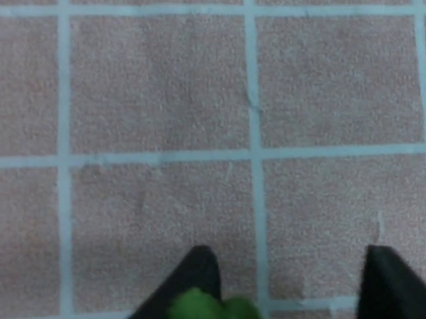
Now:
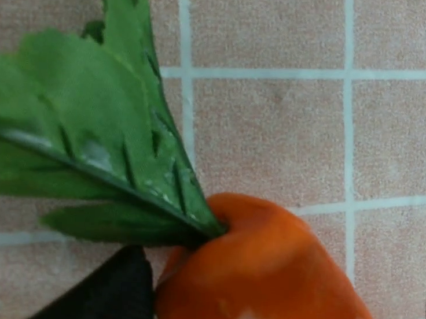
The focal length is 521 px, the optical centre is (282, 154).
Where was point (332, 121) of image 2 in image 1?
out of view
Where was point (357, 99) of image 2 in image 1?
out of view
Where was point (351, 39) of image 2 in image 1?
out of view
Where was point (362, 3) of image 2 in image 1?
out of view
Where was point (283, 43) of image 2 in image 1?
out of view
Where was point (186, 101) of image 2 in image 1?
out of view
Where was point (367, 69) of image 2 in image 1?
out of view
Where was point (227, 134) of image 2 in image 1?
out of view
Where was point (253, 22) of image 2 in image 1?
out of view
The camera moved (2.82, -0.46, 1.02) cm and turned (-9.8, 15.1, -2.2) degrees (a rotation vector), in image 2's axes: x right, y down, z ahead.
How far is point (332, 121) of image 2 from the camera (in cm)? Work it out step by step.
Same point in image 1: out of view, so can't triangulate
Depth by eye ≈ 15.7 cm
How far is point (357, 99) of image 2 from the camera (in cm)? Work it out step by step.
Same point in image 1: out of view, so can't triangulate
Depth by eye ≈ 16.1 cm
